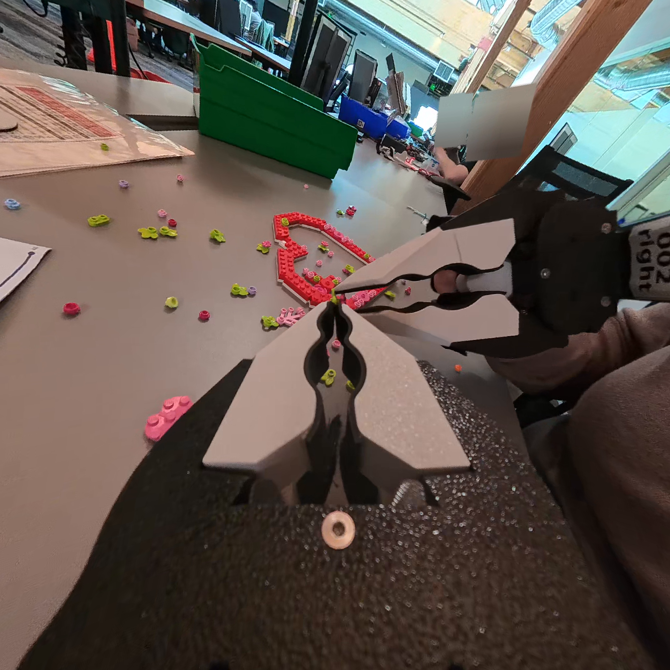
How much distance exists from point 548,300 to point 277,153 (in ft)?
1.80

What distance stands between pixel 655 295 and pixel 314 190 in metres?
0.49

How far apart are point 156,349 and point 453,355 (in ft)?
0.94

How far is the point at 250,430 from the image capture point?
72 mm

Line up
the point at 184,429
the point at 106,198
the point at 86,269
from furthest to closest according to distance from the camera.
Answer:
the point at 106,198 > the point at 86,269 > the point at 184,429

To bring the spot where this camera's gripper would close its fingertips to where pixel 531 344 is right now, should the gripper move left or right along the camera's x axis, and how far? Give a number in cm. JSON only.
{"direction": "right", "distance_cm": 11.4}

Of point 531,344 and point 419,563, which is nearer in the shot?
point 419,563

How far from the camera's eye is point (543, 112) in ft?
4.26

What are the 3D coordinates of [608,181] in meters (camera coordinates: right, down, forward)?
(1.012, -0.565, 1.039)

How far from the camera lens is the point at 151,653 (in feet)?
0.12

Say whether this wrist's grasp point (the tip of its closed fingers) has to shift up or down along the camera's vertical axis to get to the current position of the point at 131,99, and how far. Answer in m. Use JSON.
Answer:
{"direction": "up", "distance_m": 0.366}

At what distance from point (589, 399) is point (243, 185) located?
481mm

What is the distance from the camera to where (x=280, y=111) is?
0.48 m

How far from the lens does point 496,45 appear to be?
14.030 ft

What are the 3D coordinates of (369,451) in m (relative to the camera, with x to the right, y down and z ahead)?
(0.009, 0.029, 0.069)

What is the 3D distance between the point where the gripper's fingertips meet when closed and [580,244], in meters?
0.14

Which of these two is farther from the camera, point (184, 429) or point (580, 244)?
point (580, 244)

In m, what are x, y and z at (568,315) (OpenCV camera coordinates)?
(0.131, -0.011, 0.158)

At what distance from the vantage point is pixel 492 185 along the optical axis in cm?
150.5

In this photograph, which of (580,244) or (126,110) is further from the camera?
(126,110)

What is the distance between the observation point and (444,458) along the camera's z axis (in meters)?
0.07

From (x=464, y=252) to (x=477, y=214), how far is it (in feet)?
0.07

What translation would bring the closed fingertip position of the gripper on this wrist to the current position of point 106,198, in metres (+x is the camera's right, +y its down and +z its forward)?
(-0.212, -0.111, 0.108)

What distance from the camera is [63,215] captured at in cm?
22.5

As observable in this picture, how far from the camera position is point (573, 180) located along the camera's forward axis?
1.17m

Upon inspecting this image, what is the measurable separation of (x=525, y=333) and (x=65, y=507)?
23.6 centimetres

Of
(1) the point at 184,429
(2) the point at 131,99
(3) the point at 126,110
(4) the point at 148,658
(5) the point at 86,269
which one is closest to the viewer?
(4) the point at 148,658
